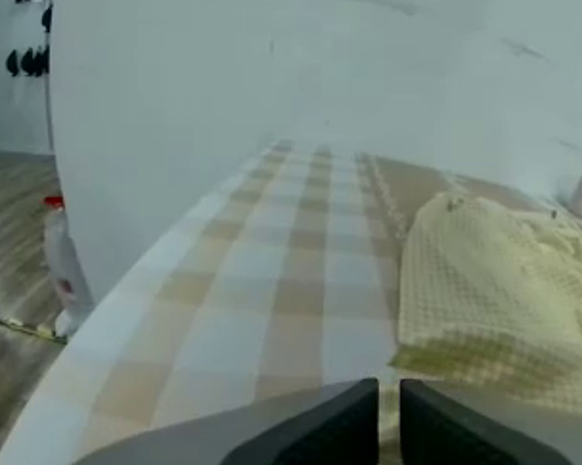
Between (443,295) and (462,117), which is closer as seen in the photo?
(443,295)

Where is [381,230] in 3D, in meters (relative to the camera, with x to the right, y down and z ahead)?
(0.086, -0.002, 0.268)

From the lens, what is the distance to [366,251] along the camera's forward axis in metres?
0.232

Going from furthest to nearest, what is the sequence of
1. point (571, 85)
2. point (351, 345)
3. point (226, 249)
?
1. point (571, 85)
2. point (226, 249)
3. point (351, 345)

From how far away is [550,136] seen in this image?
0.440 metres

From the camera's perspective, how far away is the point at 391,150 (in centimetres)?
53.4

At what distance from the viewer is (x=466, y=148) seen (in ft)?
1.636

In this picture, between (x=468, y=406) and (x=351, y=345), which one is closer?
(x=468, y=406)

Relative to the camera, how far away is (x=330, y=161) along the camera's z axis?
18.28 inches

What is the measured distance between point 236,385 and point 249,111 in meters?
0.523

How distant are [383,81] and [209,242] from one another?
0.439m

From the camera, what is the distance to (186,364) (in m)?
0.135

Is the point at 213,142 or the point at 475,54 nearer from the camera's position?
the point at 475,54

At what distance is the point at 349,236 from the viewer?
253mm

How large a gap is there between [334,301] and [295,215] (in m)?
0.123

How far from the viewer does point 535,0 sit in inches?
13.16

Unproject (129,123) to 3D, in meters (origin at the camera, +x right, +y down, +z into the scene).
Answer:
(-0.353, -0.227, 0.604)

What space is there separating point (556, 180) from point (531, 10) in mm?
383

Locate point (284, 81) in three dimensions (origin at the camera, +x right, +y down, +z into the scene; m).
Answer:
(-0.023, -0.278, 0.516)

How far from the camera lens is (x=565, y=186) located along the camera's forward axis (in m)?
0.475

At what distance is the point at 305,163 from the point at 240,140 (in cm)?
20.3

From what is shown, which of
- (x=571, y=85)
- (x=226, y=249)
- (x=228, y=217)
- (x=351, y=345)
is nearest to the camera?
(x=351, y=345)

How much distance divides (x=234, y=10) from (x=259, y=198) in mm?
405
